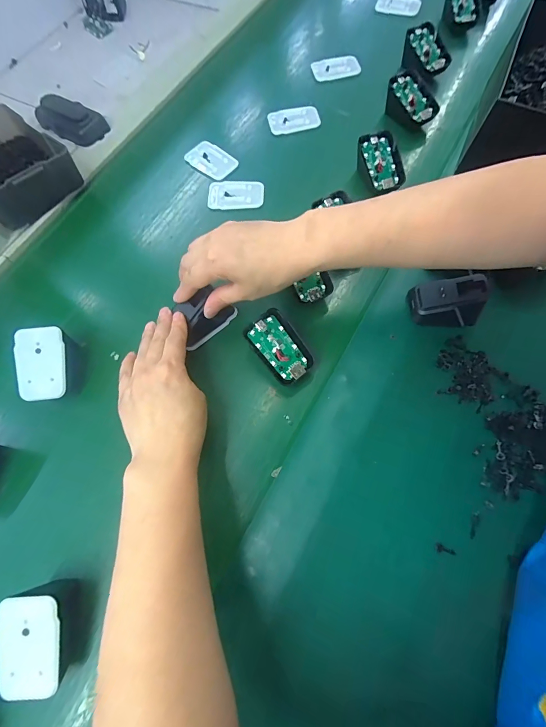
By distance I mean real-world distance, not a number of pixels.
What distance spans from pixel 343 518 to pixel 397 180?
0.38 m

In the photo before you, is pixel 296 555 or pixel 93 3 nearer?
pixel 296 555

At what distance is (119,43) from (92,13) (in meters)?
0.10

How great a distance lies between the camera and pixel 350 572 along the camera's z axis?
10.31 inches

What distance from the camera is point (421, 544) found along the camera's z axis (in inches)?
10.68

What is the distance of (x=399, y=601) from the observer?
252mm

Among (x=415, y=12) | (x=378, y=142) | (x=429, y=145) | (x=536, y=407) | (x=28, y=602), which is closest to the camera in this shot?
(x=28, y=602)

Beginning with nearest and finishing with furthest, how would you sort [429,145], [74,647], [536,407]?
1. [74,647]
2. [536,407]
3. [429,145]

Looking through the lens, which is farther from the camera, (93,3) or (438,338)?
(93,3)

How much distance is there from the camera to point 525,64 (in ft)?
1.21

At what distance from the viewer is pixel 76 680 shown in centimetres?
25.5

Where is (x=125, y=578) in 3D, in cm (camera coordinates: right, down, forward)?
(-8.7, 12.8, 19.3)

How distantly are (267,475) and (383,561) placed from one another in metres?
0.12

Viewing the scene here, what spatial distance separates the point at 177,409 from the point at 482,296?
0.29 meters

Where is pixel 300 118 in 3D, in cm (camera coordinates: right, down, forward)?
(3.8, -33.8, 46.5)

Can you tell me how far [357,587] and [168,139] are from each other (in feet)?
2.12

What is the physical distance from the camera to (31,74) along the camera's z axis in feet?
1.72

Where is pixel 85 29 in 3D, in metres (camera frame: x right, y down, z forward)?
(-0.314, -0.558, 0.568)

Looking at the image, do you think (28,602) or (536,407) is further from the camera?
(536,407)

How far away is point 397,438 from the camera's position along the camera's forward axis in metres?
0.30

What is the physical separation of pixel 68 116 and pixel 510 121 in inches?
21.11

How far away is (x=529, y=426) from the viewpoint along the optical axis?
0.980 feet

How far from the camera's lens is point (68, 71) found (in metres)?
0.52
